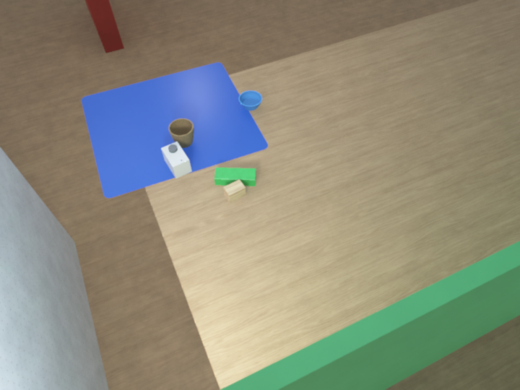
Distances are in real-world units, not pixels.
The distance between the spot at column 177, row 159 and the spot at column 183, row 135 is 0.08 m.
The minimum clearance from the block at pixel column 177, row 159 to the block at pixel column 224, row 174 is 0.07 m.
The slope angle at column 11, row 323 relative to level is 90 degrees.
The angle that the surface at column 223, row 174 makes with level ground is 0 degrees.
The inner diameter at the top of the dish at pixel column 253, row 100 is 0.07 m.
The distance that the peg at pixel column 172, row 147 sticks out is 0.01 m.
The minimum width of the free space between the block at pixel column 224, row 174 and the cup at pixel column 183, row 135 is 0.13 m.
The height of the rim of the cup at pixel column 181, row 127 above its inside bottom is 0.05 m.
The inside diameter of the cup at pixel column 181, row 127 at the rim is 0.06 m.
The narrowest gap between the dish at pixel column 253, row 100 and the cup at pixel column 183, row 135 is 0.18 m.
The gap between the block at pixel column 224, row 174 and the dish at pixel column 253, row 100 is 0.24 m.
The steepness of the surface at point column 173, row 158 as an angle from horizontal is 1 degree.
